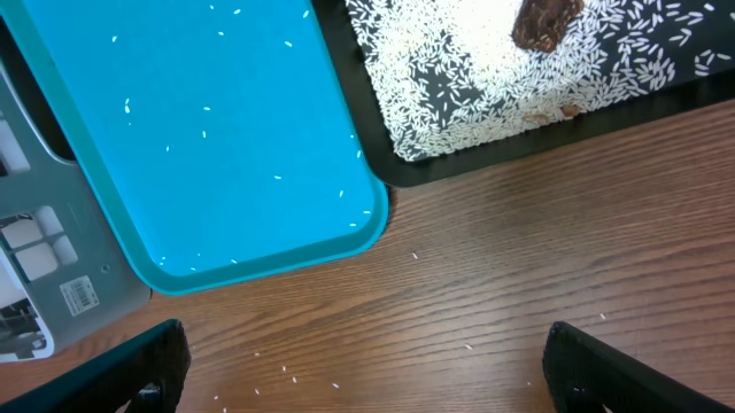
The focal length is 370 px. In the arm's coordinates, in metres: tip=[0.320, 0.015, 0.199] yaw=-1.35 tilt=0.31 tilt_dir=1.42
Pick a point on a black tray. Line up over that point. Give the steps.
Black tray: at (708, 91)
Spot straight below the gripper: (441, 175)
Gap right in the image: about 0.145 m
Gap up in the image: about 0.059 m
Image right, in the arm's axes = (cos(yaw), sin(yaw)) = (cos(-1.35), sin(-1.35)) = (0.219, -0.976)
Image up, in the arm's axes = (-sin(yaw), cos(yaw)) = (0.976, 0.219)
Move = gap right * image right + gap up * image up = 0.145 * (0.219, -0.976) + 0.059 * (0.976, 0.219) = (0.089, -0.129) m
New position = tip + move = (0.320, 0.015) + (0.089, -0.129) = (0.409, -0.114) m
Length of the move = sqrt(0.089^2 + (-0.129)^2) = 0.157 m
Lined up before the move (within 0.02 m)? 0.157 >= 0.02, so no
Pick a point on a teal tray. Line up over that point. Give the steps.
Teal tray: at (190, 86)
Spot straight below the gripper: (441, 175)
Gap right in the image: about -0.221 m
Gap up in the image: about 0.059 m
Image right, in the arm's axes = (cos(yaw), sin(yaw)) = (cos(-1.35), sin(-1.35)) = (0.219, -0.976)
Image up, in the arm's axes = (-sin(yaw), cos(yaw)) = (0.976, 0.219)
Move = gap right * image right + gap up * image up = -0.221 * (0.219, -0.976) + 0.059 * (0.976, 0.219) = (0.009, 0.229) m
New position = tip + move = (0.320, 0.015) + (0.009, 0.229) = (0.329, 0.244) m
Length of the move = sqrt(0.009^2 + 0.229^2) = 0.229 m
Lined up before the move (within 0.02 m)? 0.229 >= 0.02, so no
